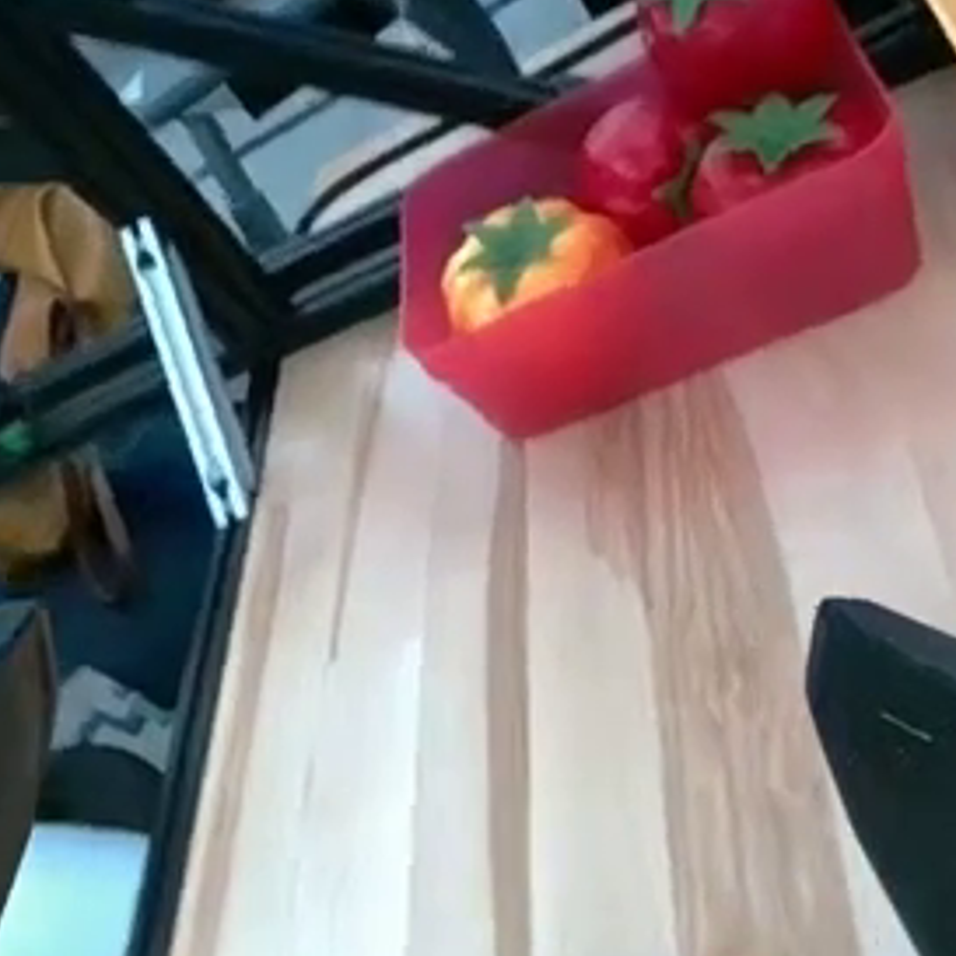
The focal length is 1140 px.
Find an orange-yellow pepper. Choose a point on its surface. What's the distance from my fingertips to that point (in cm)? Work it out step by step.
Where the fingertips would meet: pixel (440, 657), depth ≈ 10.9 cm
Orange-yellow pepper: pixel (527, 257), depth ≈ 43.3 cm
Ahead = object depth - fingertip depth = 43.3 - 10.9 = 32.4 cm
Right of the fingertips ≈ 6.4 cm
Down from the fingertips ≈ -9.6 cm
Distance = sqrt(ahead^2 + right^2 + down^2) = sqrt(32.4^2 + 6.4^2 + (-9.6)^2) = 34.4 cm
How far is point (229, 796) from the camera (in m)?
0.438
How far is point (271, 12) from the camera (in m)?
0.489
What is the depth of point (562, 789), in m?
0.357
